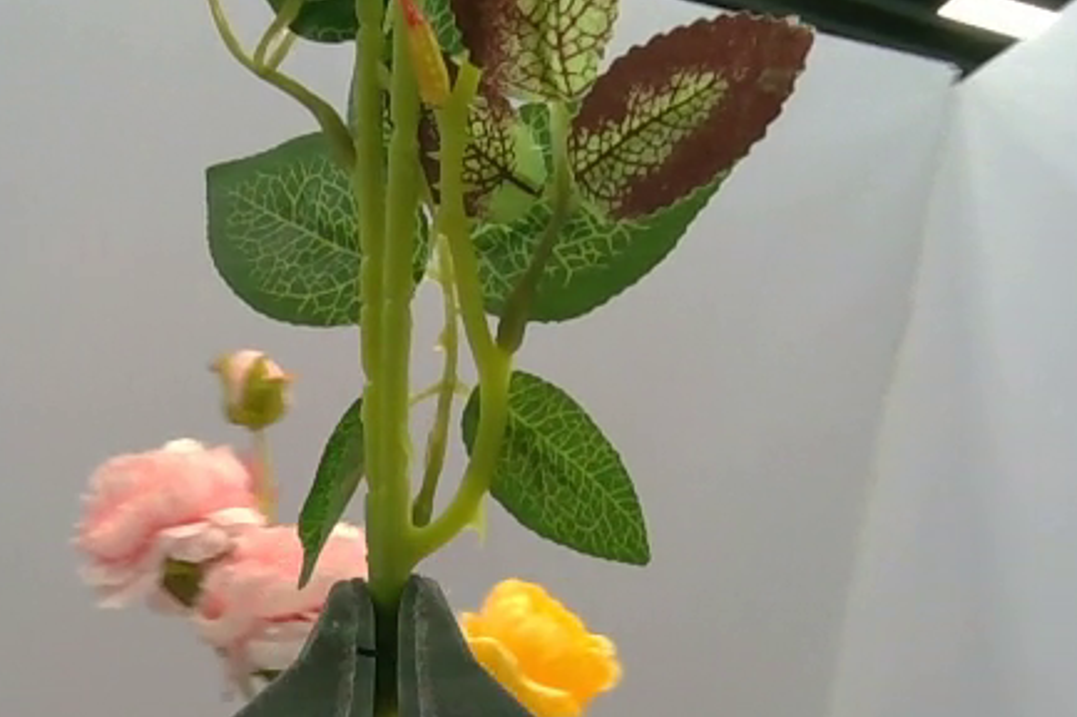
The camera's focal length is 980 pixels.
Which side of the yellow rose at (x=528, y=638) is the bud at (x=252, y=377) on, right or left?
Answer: left
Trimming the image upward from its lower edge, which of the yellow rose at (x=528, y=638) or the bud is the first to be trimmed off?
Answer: the yellow rose
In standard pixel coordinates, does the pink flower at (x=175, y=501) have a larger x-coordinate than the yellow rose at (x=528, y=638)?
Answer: no
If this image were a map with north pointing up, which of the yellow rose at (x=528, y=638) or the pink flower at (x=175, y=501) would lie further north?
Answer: the pink flower
